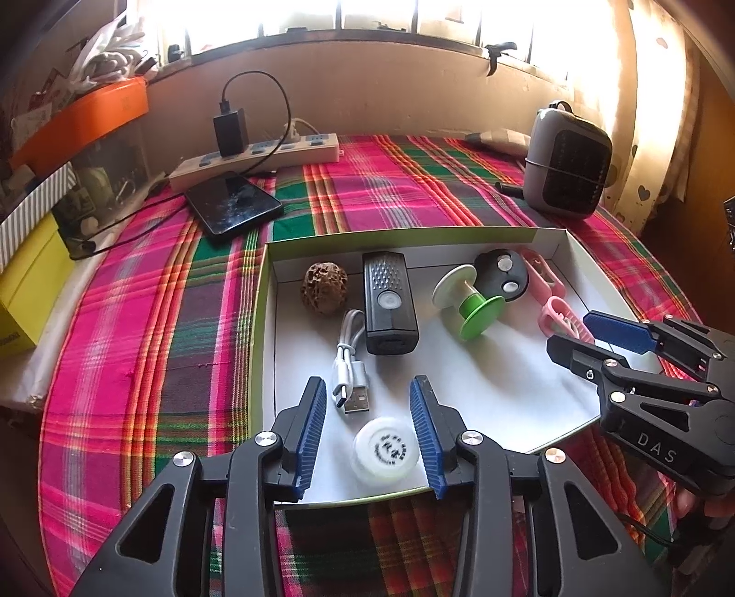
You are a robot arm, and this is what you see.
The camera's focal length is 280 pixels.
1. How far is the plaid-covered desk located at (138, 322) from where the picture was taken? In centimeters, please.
The camera is 16.6 centimeters from the plaid-covered desk located at (138, 322).
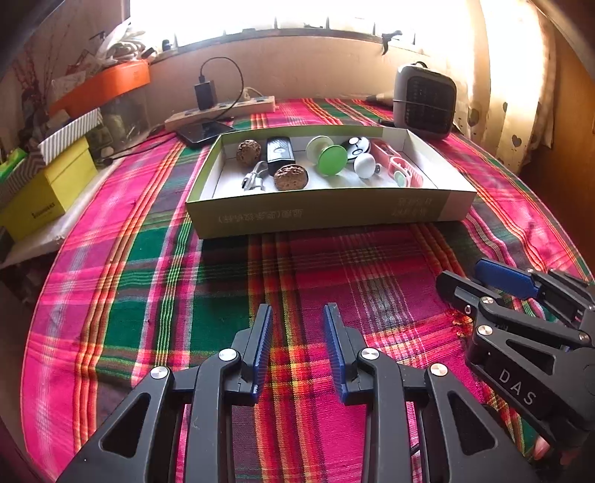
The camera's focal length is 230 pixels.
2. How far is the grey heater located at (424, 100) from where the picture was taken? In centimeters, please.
The camera is 27.7 centimeters from the grey heater located at (424, 100).
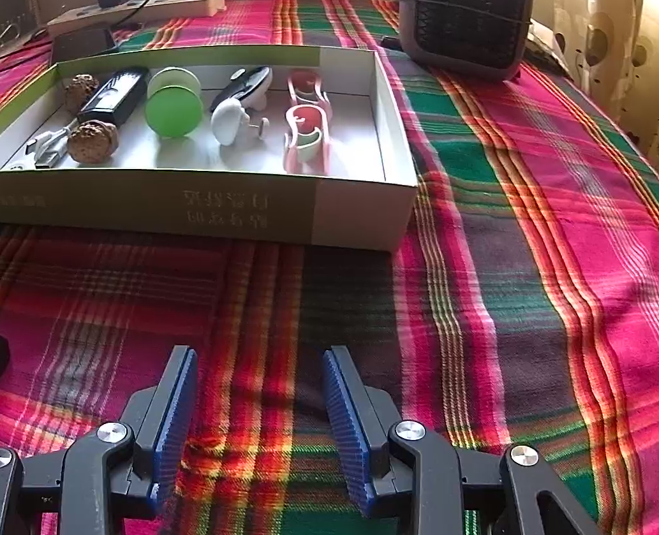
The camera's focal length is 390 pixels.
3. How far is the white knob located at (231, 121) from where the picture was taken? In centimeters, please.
The camera is 18.9 centimeters from the white knob located at (231, 121).
